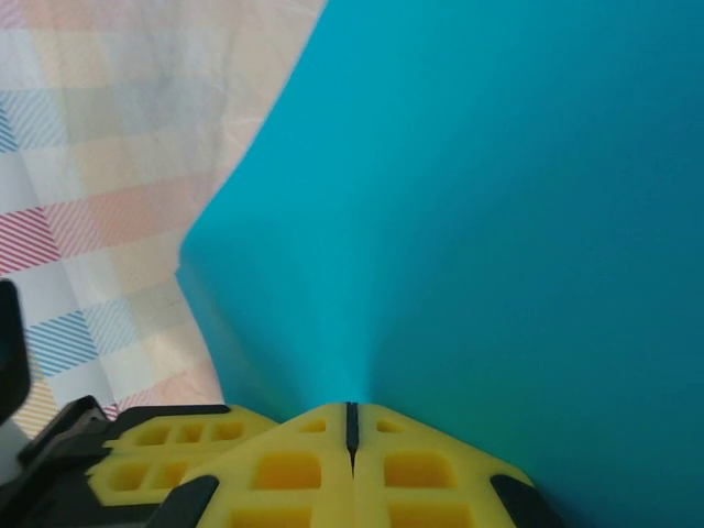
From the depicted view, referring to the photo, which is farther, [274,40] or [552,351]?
[274,40]

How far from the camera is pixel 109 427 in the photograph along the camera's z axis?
14.5 cm

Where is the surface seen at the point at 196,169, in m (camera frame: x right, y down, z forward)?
(-0.050, -0.032, 0.142)

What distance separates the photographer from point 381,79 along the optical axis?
0.237ft

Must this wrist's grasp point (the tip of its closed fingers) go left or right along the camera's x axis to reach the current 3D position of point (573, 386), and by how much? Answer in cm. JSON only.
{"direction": "right", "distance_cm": 3.1}

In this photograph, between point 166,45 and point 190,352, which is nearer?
point 166,45

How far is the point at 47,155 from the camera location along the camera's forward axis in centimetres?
40.3

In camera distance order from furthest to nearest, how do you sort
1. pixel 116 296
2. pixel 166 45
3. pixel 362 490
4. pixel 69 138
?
pixel 116 296 > pixel 69 138 > pixel 166 45 > pixel 362 490

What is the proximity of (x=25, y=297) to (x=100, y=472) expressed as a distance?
67.0 centimetres

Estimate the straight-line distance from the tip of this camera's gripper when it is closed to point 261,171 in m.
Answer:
0.06

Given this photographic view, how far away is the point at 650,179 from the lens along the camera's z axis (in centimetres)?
4.7

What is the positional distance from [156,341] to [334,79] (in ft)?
0.83

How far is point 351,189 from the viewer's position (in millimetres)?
85

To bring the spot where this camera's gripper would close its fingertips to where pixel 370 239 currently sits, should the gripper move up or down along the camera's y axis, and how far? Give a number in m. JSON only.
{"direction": "up", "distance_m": 0.040}

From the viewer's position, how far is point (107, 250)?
0.32 m

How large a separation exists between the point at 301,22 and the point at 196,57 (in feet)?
0.16

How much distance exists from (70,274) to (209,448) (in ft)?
1.90

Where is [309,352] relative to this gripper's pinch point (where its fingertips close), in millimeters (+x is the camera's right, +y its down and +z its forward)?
(-11, -12, 22)

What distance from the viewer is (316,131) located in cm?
8.7

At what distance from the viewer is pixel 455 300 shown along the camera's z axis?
73 mm

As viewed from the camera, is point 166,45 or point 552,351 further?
point 166,45

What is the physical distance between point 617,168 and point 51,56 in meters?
0.32

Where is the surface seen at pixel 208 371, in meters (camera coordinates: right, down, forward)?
(-0.067, 0.051, 0.208)

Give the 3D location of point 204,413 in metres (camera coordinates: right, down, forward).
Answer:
(-0.050, 0.051, 0.150)

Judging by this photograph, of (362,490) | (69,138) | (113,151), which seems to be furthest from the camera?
(69,138)

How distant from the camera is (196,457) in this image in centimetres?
12.8

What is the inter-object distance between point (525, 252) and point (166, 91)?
12.8 cm
